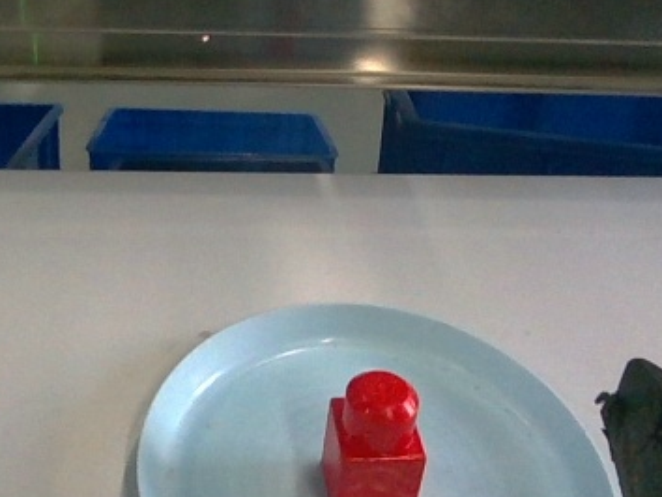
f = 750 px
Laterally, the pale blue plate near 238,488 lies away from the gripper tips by 0.010 m to the left.
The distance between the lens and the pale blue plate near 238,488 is 0.306 m.
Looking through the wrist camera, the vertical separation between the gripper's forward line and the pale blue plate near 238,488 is 0.183 m down.
